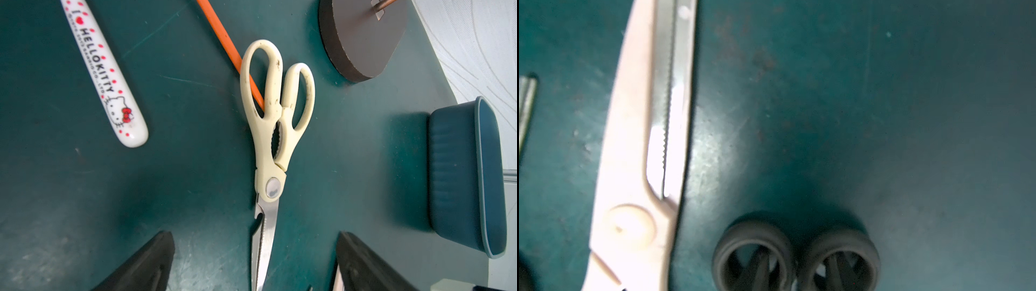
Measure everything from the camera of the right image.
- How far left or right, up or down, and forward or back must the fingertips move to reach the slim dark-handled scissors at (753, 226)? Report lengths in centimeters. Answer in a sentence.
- In the end effector's own frame, reaching the slim dark-handled scissors at (753, 226) takes a move of 1.7 cm left, 1.8 cm up and 0.4 cm forward.
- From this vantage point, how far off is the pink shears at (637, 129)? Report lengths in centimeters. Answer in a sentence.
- The pink shears at (637, 129) are at a depth of 7.8 cm.
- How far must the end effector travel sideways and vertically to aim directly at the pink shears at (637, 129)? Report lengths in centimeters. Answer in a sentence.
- Aligning the claw with the pink shears at (637, 129) in the gripper's frame takes 5.4 cm left and 5.4 cm up.
